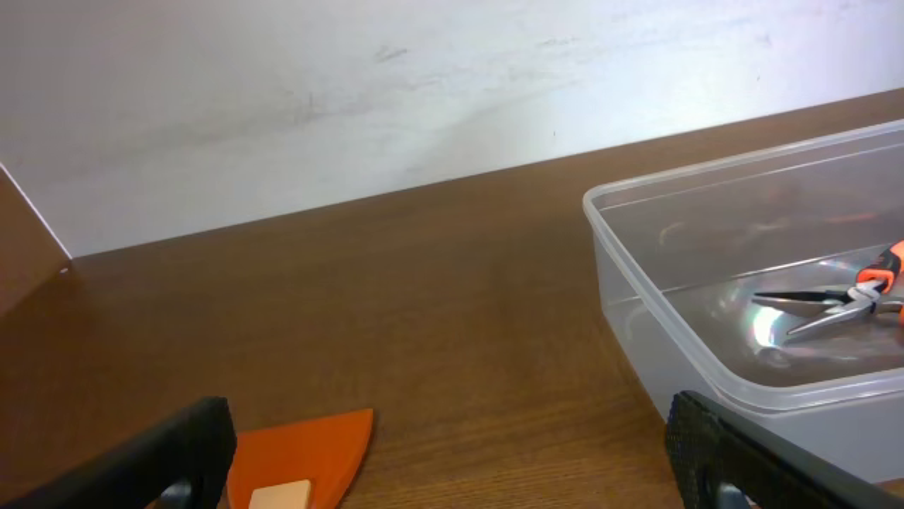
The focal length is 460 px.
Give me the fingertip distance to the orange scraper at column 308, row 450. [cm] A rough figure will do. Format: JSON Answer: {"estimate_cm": 23}
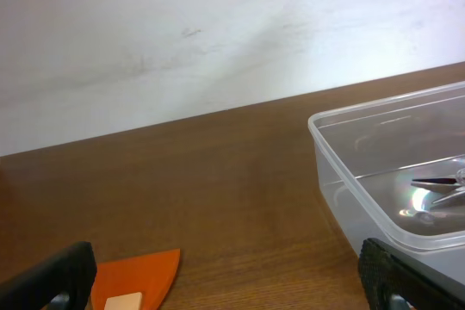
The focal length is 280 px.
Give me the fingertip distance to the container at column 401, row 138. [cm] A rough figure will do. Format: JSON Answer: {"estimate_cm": 32}
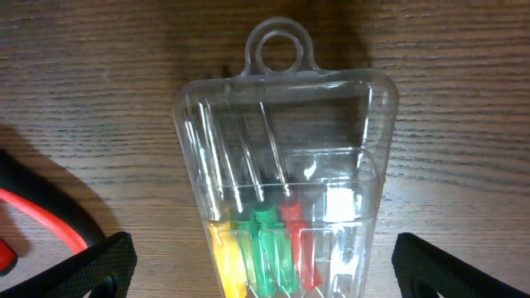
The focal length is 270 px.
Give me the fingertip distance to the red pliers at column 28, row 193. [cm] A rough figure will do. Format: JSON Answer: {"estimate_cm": 11}
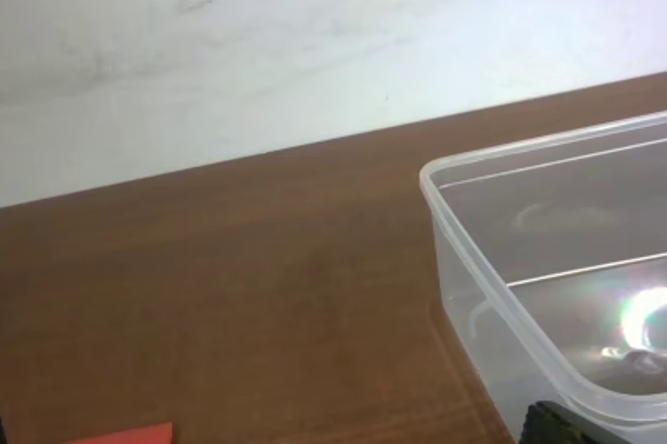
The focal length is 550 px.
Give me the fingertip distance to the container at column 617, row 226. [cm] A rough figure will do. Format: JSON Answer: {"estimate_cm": 33}
